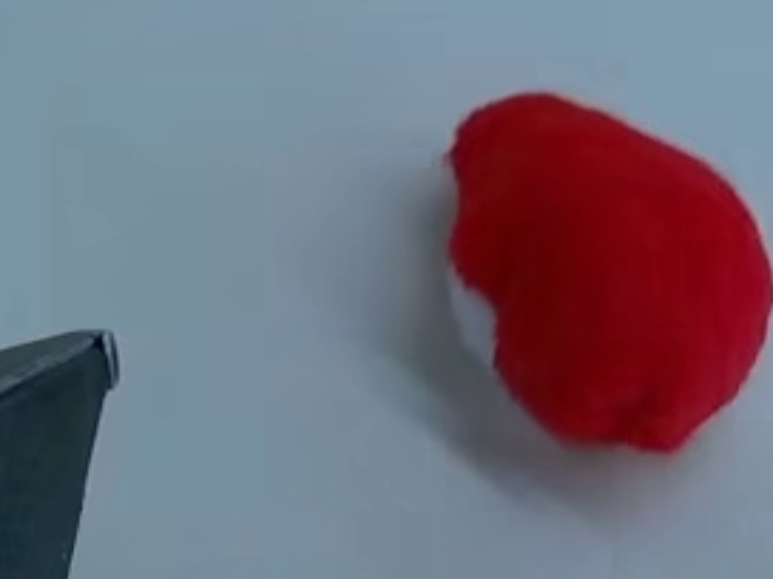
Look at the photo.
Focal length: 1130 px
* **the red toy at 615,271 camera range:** 17.0 centimetres.
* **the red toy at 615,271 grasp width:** 5.1 centimetres.
